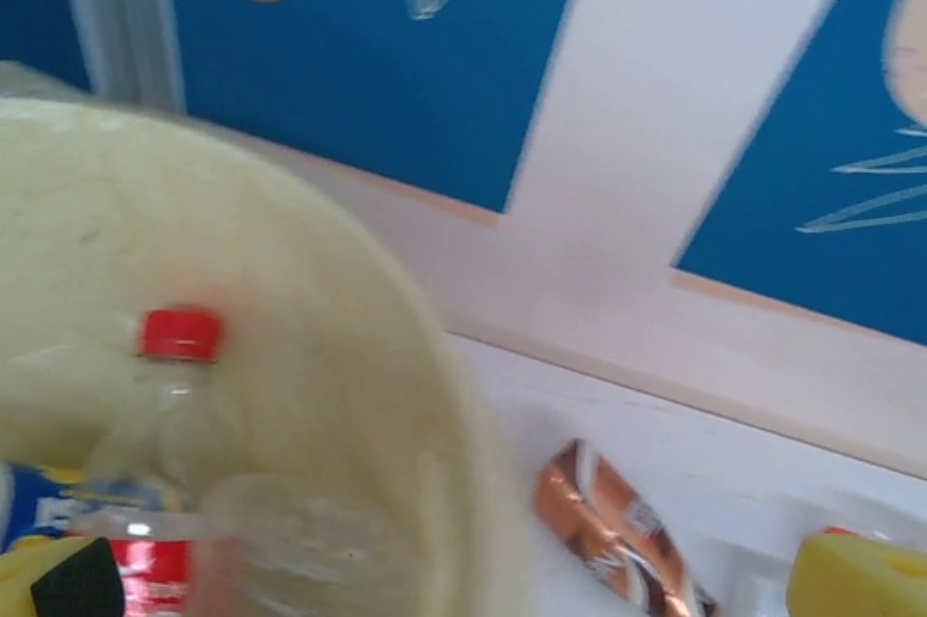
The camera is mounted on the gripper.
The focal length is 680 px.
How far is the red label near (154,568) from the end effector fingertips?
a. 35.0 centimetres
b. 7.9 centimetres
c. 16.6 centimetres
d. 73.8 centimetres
c. 16.6 centimetres

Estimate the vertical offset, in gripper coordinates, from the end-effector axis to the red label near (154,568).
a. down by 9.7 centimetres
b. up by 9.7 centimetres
a. down by 9.7 centimetres

